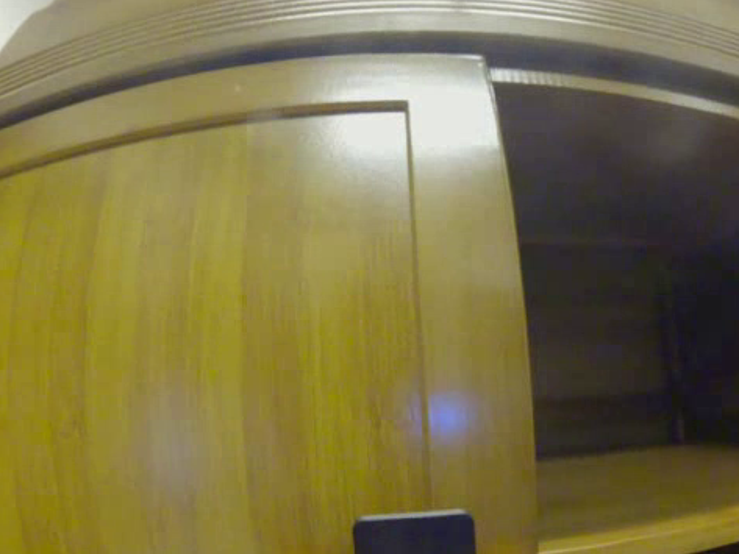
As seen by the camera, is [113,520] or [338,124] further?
[338,124]

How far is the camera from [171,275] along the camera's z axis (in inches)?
6.67

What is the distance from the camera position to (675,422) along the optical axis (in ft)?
1.548

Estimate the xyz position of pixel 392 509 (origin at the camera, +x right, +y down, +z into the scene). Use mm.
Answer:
(6, 83, 142)

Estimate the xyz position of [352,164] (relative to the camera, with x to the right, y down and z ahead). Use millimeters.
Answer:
(-7, -48, 184)

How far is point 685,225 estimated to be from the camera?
0.407 m

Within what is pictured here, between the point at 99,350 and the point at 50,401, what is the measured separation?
3.1cm

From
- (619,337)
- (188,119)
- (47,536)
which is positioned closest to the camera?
(47,536)

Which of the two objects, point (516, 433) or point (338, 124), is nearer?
point (516, 433)

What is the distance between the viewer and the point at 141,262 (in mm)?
171

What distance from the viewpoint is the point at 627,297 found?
1.705 ft

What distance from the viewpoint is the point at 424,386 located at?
0.156 m

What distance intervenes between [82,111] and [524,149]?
0.239 metres

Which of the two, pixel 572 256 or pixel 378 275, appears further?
pixel 572 256

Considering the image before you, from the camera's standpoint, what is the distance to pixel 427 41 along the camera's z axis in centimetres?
21.2

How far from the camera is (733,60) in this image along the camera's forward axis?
0.692 ft

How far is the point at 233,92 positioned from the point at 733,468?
0.390 m

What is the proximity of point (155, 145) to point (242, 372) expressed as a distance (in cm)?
11.1

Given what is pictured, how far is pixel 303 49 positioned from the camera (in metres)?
0.213

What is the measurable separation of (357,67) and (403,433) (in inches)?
6.59

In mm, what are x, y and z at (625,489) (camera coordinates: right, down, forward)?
(161, 144, 256)

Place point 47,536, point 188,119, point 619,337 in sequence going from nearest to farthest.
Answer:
point 47,536, point 188,119, point 619,337

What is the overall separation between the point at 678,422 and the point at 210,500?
0.530 meters
